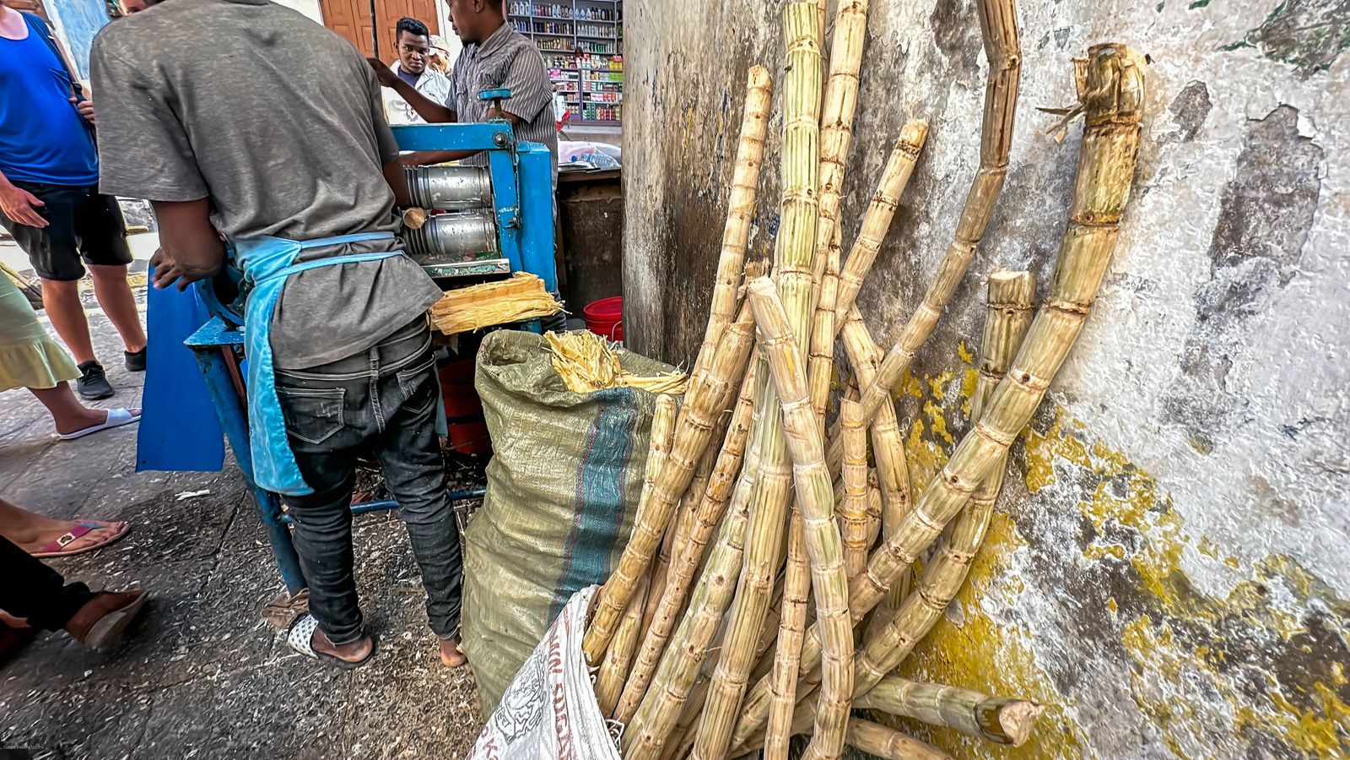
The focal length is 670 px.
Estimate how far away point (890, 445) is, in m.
1.009
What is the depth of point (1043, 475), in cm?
86.4
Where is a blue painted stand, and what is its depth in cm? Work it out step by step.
Location: (235, 427)
Opposite edges: (195, 333), (303, 587)
Apparent size = sqrt((303 - 195)**2 + (587 - 333)**2) = 276 px
Actual size ~ 61.0 cm
Distance from the camera = focal length * actual size / apparent size = 670 * 61.0 / 276 = 148.1 cm
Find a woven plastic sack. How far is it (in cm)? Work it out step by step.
Location: (547, 498)
Opposite edges: (490, 712), (623, 352)
Apparent size = sqrt((623 - 490)**2 + (712 - 352)**2) = 384 px
Actual size ~ 83.3 cm
Distance from the camera = focal length * actual size / apparent size = 670 * 83.3 / 384 = 145.3 cm
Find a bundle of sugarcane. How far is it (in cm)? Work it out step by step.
Location: (493, 305)
Opposite edges: (431, 315), (551, 294)
Apparent size = sqrt((551 - 431)**2 + (315 - 294)**2) = 122 px
Actual size ~ 31.7 cm
Distance from the camera = focal length * actual size / apparent size = 670 * 31.7 / 122 = 174.1 cm
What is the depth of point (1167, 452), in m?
0.761
